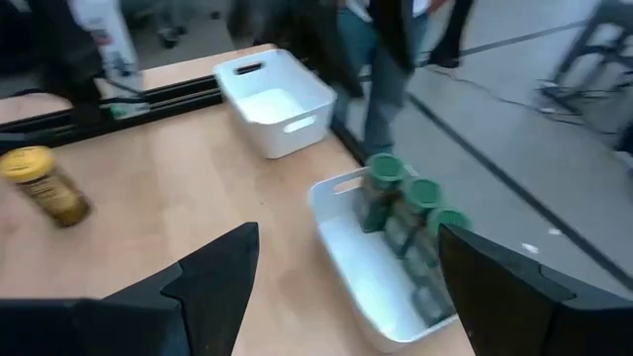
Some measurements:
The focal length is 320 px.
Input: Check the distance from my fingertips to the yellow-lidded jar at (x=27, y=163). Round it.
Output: roughly 42 cm
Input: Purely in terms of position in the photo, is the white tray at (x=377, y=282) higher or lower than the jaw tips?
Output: lower
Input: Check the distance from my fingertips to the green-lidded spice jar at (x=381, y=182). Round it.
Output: roughly 26 cm
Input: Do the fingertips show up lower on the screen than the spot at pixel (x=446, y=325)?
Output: no
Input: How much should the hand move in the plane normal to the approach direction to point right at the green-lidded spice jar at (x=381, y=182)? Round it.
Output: right: 6 cm, then down: 7 cm
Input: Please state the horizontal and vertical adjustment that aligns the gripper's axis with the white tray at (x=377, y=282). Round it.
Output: right: 6 cm, then down: 20 cm
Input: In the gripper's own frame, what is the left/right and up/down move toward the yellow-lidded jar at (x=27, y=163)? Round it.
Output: left: 34 cm, then down: 5 cm
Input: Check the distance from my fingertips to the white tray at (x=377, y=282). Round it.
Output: roughly 31 cm
